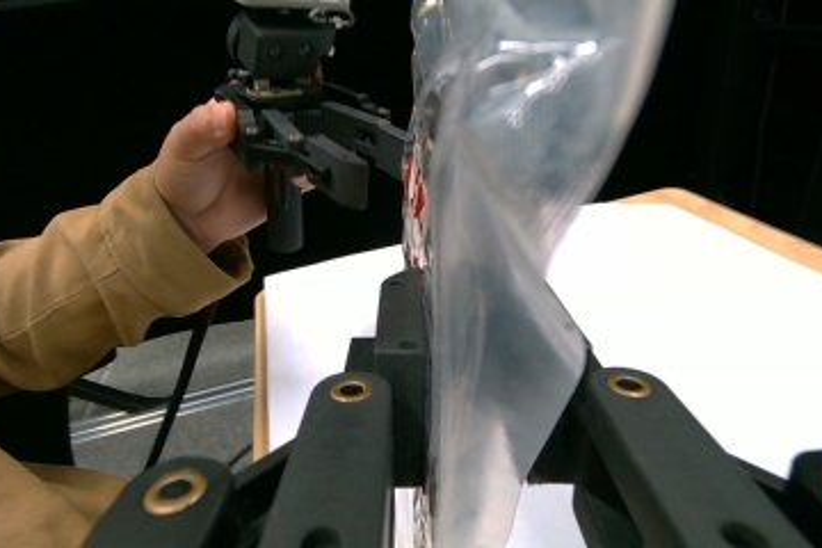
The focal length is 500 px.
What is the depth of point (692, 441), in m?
0.061
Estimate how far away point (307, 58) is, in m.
0.294
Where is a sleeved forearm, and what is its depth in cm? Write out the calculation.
Position in the image: (53, 297)
Edges: (56, 218), (102, 352)
Size in the image = √((102 − 56)² + (352 − 218)²) = 142 px
Physical size ≈ 10.6 cm
Depth = focal length × physical size / size in the image = 500 × 10.6 / 142 = 37.3 cm
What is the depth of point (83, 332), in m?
0.368
